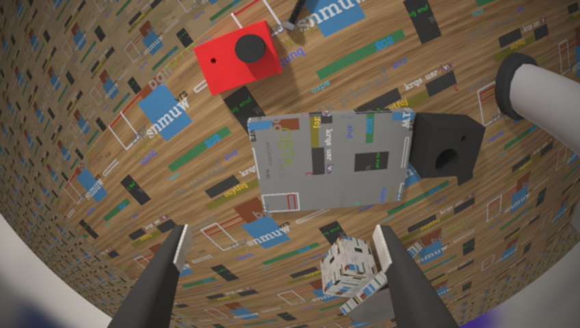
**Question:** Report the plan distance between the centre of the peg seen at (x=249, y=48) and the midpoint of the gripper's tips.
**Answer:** 0.083 metres

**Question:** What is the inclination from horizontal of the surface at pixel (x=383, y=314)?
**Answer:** 18°

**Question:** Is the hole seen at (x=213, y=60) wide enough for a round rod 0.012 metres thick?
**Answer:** Nope

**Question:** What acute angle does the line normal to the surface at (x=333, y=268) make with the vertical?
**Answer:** 90°

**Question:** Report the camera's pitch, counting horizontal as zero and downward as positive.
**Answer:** 60°

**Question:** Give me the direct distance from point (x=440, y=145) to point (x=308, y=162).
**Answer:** 0.143 metres

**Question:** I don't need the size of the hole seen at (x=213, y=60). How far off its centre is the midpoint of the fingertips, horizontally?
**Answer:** 0.095 metres

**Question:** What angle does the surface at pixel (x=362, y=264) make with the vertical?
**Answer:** 0°

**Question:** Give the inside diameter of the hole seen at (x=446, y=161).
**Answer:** 0.031 metres

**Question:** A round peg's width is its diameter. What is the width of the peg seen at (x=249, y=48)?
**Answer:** 0.025 metres

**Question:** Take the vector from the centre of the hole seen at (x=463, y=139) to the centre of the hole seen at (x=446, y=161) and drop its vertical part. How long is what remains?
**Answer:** 0.031 metres

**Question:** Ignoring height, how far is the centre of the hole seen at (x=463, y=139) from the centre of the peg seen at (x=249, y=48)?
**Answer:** 0.231 metres

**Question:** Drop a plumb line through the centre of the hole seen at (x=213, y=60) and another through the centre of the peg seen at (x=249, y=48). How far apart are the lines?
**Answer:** 0.037 metres

